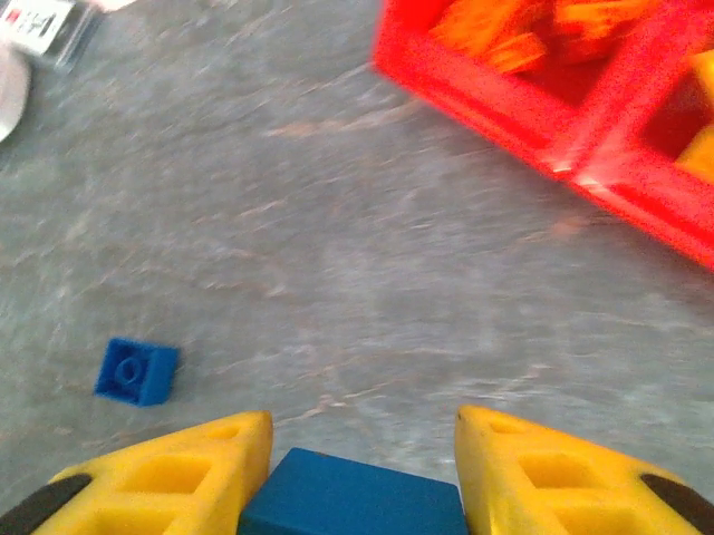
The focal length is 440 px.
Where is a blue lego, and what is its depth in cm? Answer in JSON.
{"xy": [351, 507], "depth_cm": 7.1}
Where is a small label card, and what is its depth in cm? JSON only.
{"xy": [39, 22], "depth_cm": 33.7}
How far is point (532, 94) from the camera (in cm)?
19.4
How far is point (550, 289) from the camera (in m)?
0.215
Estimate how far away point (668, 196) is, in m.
0.174
